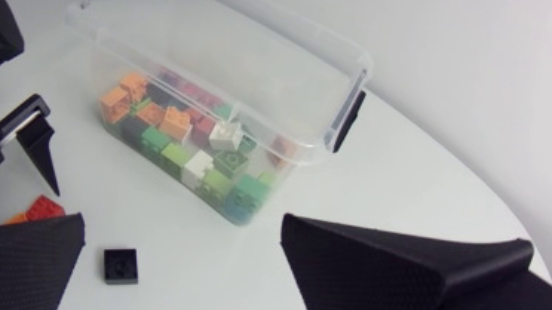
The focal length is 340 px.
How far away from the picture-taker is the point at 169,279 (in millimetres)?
323

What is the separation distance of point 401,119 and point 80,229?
60.7cm

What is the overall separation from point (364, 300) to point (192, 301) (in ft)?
0.94

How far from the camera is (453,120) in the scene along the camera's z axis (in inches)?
23.77

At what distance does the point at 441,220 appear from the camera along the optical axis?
501mm

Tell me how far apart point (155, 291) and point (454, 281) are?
322mm

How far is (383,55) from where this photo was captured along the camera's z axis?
0.60 m

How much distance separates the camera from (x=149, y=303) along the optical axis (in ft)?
0.97

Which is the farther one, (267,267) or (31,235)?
(267,267)

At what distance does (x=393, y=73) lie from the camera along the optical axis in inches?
24.09

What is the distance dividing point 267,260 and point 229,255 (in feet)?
0.15

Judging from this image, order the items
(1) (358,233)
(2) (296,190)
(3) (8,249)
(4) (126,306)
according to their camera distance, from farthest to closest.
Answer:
(2) (296,190)
(4) (126,306)
(1) (358,233)
(3) (8,249)

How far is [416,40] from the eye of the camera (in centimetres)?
55.8

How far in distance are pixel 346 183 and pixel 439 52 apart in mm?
306

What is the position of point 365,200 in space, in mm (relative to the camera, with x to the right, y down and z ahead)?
(133, 66, 478)

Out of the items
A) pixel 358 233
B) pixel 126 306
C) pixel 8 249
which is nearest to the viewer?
pixel 8 249

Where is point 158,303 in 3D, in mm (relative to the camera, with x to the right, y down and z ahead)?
(-110, 152, 301)

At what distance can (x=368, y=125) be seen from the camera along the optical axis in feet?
1.88

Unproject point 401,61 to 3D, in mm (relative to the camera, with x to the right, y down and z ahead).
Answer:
(245, -168, 593)

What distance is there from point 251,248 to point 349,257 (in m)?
0.31

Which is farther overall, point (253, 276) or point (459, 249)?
point (253, 276)

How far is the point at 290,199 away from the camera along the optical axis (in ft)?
1.43
